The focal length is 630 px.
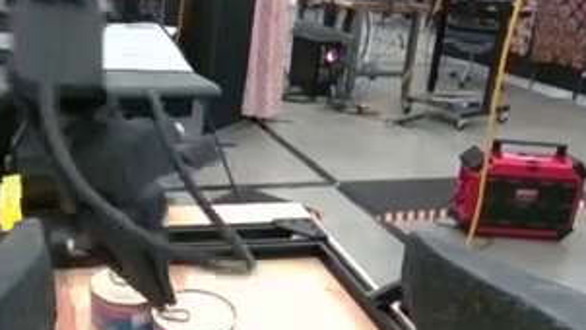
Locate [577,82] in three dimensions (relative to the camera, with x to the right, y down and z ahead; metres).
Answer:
(2.379, -0.712, 5.843)

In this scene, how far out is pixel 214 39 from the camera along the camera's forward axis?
3592mm

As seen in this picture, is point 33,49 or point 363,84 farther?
point 363,84

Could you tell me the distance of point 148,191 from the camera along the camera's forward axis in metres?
0.417

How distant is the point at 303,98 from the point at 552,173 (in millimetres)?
2432

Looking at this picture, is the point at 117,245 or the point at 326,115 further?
the point at 326,115

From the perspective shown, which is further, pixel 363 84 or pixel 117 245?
pixel 363 84

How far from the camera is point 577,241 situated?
3.221 metres

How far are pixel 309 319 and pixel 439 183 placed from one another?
3098 millimetres

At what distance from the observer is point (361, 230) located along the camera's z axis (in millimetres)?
3002

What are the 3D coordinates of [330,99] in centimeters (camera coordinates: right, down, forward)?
(27.7, -51.8, 511.0)

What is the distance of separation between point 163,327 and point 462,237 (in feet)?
8.716

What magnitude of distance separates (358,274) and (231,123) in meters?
3.302

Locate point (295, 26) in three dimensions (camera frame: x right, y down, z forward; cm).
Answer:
(0.6, -113.8, 520.5)

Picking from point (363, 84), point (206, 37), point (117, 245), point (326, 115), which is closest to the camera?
point (117, 245)

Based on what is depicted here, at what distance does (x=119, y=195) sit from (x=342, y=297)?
42.6cm

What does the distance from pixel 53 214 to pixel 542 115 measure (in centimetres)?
541.9

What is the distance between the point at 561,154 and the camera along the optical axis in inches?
123.78

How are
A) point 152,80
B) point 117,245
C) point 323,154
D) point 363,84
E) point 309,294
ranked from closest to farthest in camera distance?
1. point 117,245
2. point 309,294
3. point 152,80
4. point 323,154
5. point 363,84

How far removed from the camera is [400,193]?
138.14 inches

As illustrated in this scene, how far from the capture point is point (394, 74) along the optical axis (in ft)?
18.577

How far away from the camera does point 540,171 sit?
3028 millimetres

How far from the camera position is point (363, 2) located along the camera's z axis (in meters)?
4.947
